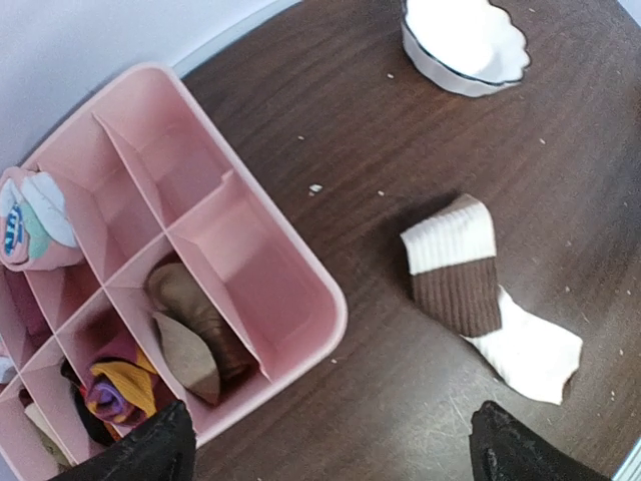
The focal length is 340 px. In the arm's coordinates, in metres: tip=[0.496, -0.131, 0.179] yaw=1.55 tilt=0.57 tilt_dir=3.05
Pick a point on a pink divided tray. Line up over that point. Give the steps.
Pink divided tray: pixel (147, 190)
Where the gripper would land: (323, 347)
Offset right in the image ≈ -0.127 m
Offset up in the image ≈ 0.110 m
Image right, in the arm's axes = (cos(yaw), sin(yaw)) = (cos(1.55), sin(1.55)) = (0.021, 1.000)
Image up, in the arm's axes = (-sin(yaw), cos(yaw)) = (-1.000, 0.021)
Move = offset right × image right + offset up × image up = -0.127 × (0.021, 1.000) + 0.110 × (-1.000, 0.021) = (-0.113, -0.125) m
Target = tip + move = (0.496, -0.131) + (-0.113, -0.125) = (0.383, -0.256) m
Distance to move = √((-0.113)² + (-0.125)²) = 0.169 m
Lined up to begin with (within 0.02 m)? 0.169 ≥ 0.02, so no
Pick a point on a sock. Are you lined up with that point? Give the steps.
Sock: pixel (533, 353)
Where the gripper would land: (323, 347)
Offset right in the image ≈ 0.200 m
Offset up in the image ≈ -0.017 m
Image right, in the arm's axes = (cos(yaw), sin(yaw)) = (cos(1.55), sin(1.55)) = (0.021, 1.000)
Image up, in the arm's axes = (-sin(yaw), cos(yaw)) = (-1.000, 0.021)
Move = offset right × image right + offset up × image up = 0.200 × (0.021, 1.000) + (-0.017) × (-1.000, 0.021) = (0.021, 0.200) m
Target = tip + move = (0.496, -0.131) + (0.021, 0.200) = (0.517, 0.069) m
Distance to move = √(0.021² + 0.200²) = 0.201 m
Lined up (within 0.02 m)? 0.201 ≥ 0.02, so no
